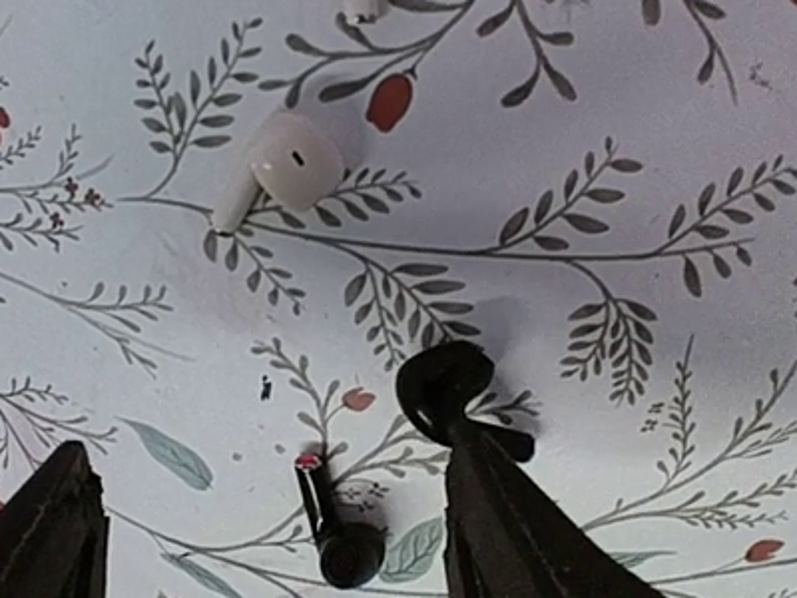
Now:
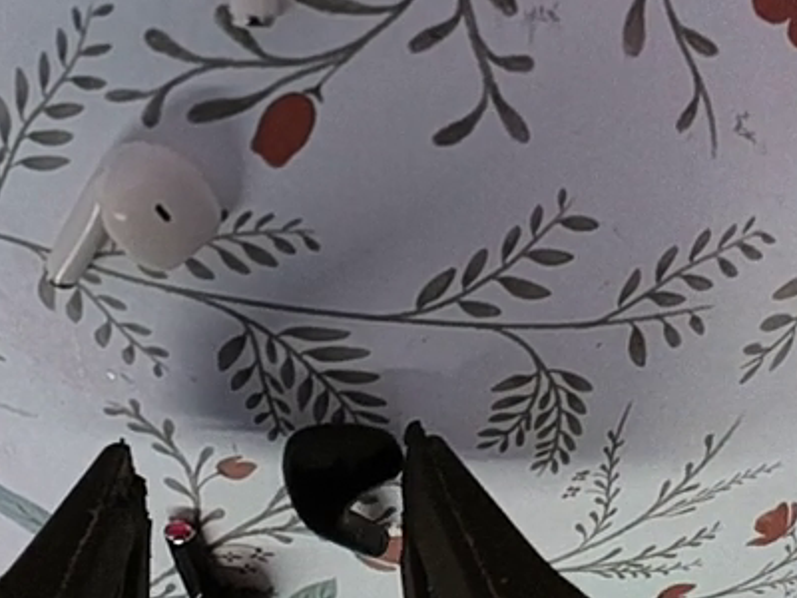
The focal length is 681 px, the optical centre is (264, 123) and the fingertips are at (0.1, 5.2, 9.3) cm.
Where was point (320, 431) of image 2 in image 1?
[428, 354]
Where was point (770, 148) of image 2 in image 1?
[785, 93]
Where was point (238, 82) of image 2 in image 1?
[354, 69]
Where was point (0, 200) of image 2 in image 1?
[177, 174]
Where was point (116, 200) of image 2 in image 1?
[263, 152]
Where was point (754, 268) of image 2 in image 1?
[789, 202]
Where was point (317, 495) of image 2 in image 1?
[433, 399]
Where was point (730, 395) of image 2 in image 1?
[788, 328]
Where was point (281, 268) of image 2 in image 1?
[392, 214]
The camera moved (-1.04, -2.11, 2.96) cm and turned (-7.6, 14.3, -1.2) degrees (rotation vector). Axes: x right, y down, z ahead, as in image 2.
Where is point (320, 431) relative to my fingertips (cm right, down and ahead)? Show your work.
Same point in image 1: (428, 354)
Lens distortion: large, but it mostly cancels out here
Corrected for the turn = (428, 354) rotated by (7.6, -14.3, 1.2) degrees = (249, 253)
Disparity in y = 253 − 431 = -178 px
Pixels from centre = 253 − 123 = 130 px
Depth = (focal length × move down − pixels from centre × move ahead) / disparity = (681 × (-2.11) − 130 × 2.96) / (-178) = (-1436.91 − 384.8) / (-178) = -1821.71 / (-178) = 10.2 cm
Right of the camera ≈ 0.9 cm
Down from the camera ≈ 4.9 cm
From the fingertips = (right, down, depth) − fingertips = (0.9, 4.9, 10.2) − (0.1, 5.2, 9.3) = (0.8, -0.3, 0.9) cm
Between the fingers? maybe
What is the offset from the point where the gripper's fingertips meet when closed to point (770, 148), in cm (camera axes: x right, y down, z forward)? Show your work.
Same point in image 1: (785, 93)
Lens distortion: large, but it mostly cancels out here
Corrected for the turn = (785, 93) rotated by (7.6, -14.3, 1.2) degrees = (560, 19)
Disparity in x = 560 − 770 = -210 px
Pixels from centre = 560 − 264 = 296 px
Depth = (focal length × move right − pixels from centre × move ahead) / disparity = (681 × (-1.04) − 296 × 2.96) / (-210) = (-708.24 − 876.16) / (-210) = -1584.4 / (-210) = 7.5 cm
Right of the camera ≈ 6.9 cm
Down from the camera ≈ 0.3 cm
From the fingertips = (right, down, depth) − fingertips = (6.9, 0.3, 7.5) − (0.1, 5.2, 9.3) = (6.8, -4.9, -1.8) cm
Between the fingers? no
